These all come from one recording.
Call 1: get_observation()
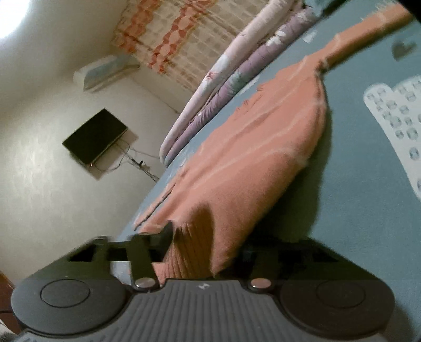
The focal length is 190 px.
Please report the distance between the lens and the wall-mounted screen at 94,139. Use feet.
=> Roughly 6.0 ft
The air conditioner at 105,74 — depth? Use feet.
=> Roughly 7.3 ft
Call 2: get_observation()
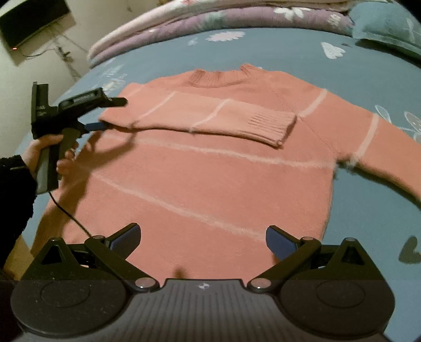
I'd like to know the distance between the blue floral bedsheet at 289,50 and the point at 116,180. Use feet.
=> Roughly 1.7 ft
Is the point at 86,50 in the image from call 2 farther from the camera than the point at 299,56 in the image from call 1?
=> Yes
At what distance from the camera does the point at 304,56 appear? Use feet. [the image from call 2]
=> Roughly 1.2 ft
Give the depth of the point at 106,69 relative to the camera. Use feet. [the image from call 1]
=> Roughly 7.1 ft
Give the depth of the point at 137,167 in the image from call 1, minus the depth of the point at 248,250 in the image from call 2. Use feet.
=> 6.4 ft
